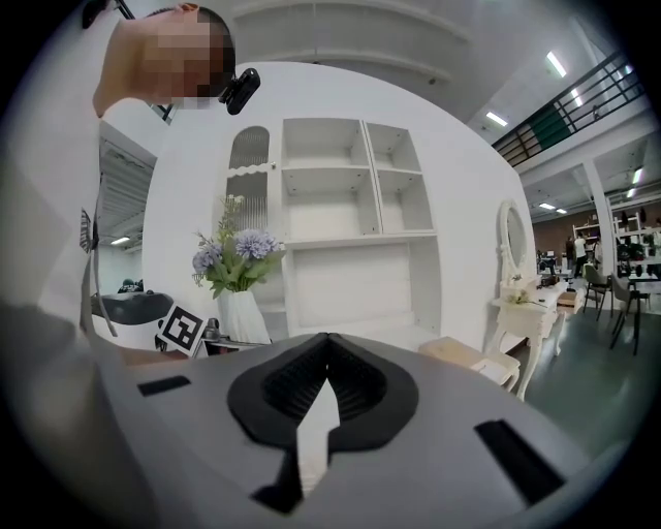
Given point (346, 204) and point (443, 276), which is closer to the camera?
point (443, 276)

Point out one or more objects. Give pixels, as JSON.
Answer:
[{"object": "flowers", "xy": [239, 258]}]

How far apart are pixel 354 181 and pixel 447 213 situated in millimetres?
740

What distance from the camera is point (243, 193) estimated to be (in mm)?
561

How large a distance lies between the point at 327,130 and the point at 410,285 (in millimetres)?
1021

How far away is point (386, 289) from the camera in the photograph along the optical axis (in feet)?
2.931

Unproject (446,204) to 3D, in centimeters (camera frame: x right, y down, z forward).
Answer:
(83.6, -41.7, 93.9)

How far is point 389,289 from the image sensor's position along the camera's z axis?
0.894m

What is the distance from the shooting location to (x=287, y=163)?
761 millimetres

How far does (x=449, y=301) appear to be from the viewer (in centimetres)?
92.7

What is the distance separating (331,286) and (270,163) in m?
0.678

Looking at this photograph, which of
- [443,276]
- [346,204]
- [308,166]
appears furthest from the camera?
[346,204]

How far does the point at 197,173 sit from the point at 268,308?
3.517 feet

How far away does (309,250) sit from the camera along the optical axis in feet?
2.846

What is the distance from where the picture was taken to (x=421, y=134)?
953 millimetres

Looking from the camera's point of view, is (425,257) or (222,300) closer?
(222,300)

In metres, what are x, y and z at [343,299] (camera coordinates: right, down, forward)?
(0.072, 0.212, 0.873)

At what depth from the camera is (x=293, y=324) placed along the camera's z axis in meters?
0.597
